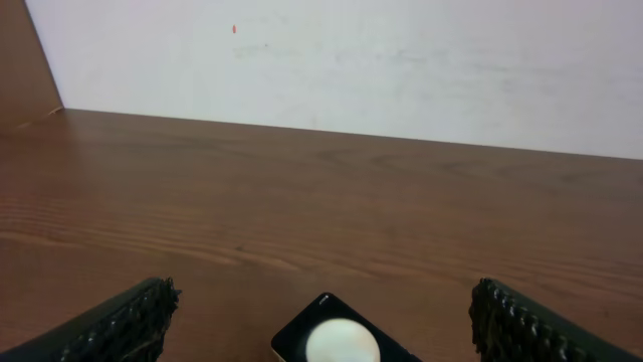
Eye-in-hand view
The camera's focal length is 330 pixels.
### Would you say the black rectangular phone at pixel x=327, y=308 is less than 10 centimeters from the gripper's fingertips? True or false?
false

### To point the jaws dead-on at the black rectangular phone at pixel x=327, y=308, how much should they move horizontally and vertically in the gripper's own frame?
0.3 centimeters right, 14.8 centimeters down

